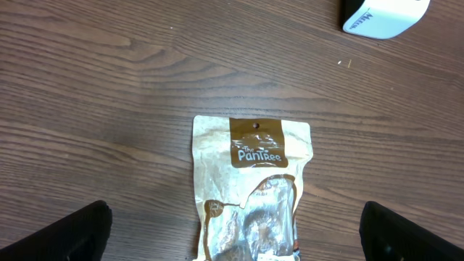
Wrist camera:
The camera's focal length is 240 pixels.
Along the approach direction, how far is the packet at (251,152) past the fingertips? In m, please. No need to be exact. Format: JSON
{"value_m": 0.17}
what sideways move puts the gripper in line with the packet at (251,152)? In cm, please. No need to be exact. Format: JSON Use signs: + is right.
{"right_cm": 2}
